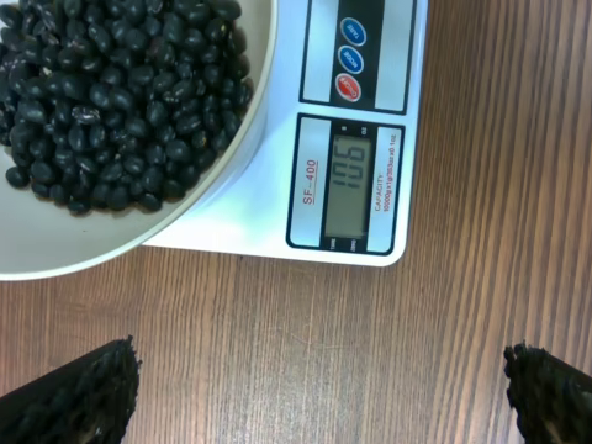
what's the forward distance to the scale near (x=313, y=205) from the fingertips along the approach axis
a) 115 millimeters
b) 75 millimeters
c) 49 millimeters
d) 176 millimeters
a)
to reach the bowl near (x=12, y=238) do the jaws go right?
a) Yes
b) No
b)
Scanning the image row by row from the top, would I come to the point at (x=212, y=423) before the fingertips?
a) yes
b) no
b)
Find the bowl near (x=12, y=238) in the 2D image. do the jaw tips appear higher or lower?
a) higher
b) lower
b)
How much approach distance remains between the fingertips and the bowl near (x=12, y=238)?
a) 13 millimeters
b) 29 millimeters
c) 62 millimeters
c)
